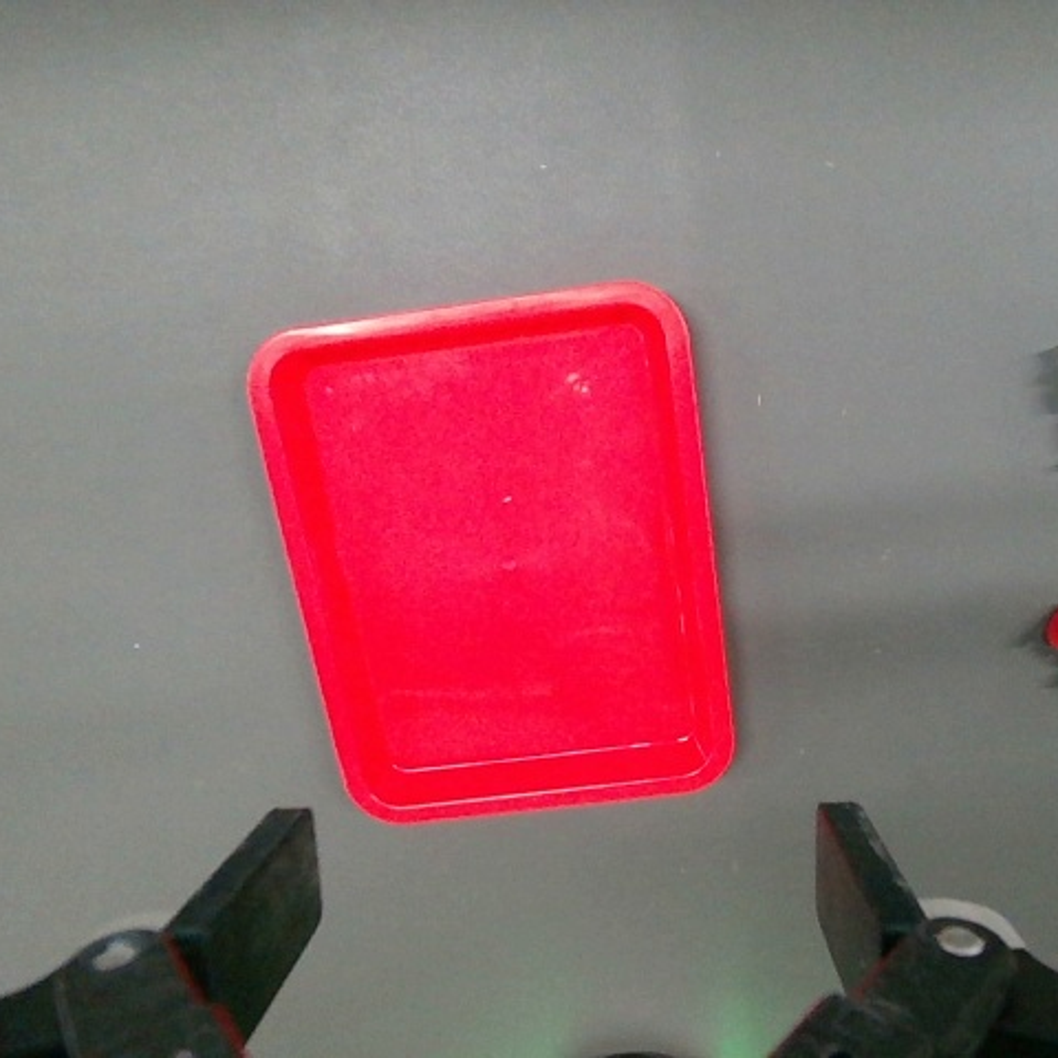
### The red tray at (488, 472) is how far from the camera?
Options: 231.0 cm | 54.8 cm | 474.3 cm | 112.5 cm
54.8 cm

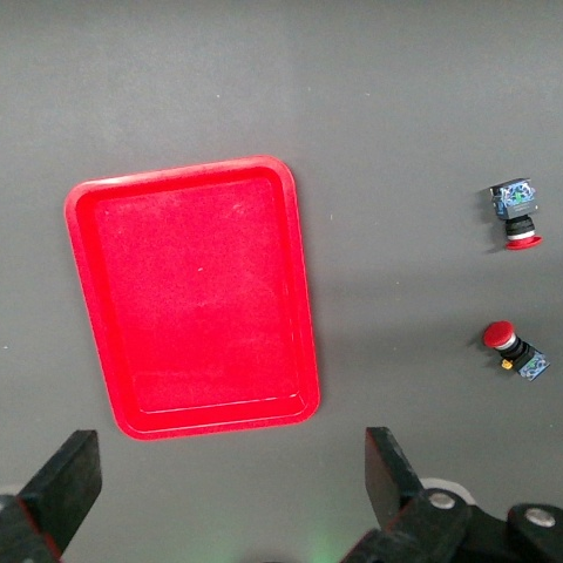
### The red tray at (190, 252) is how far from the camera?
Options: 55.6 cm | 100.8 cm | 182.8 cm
55.6 cm

